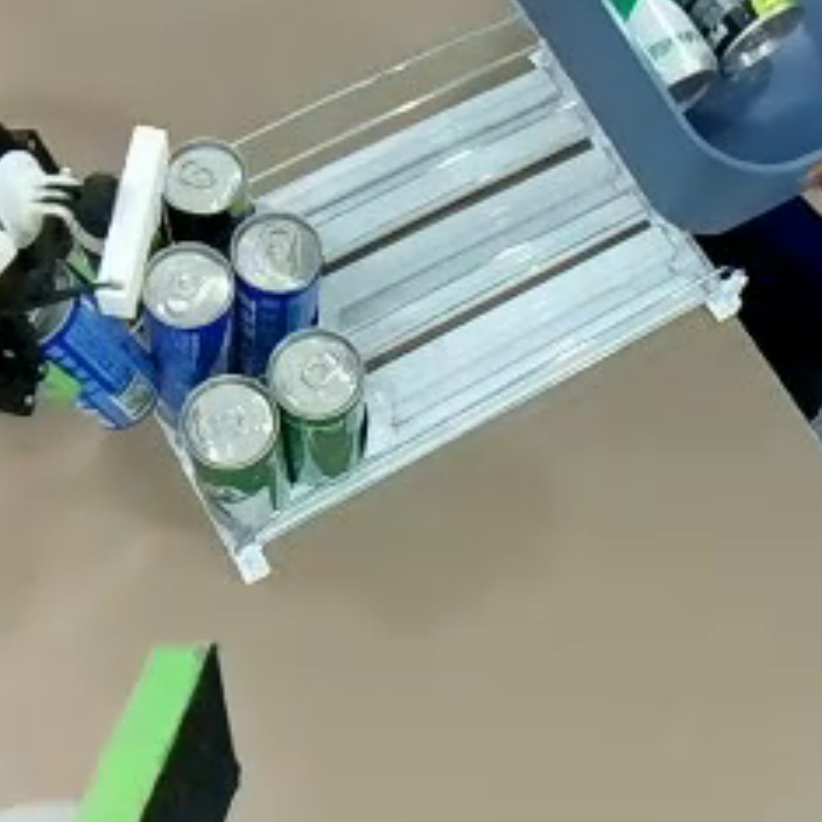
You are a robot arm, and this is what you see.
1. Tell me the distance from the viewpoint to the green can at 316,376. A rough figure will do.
66 cm.
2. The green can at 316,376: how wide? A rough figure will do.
5 cm
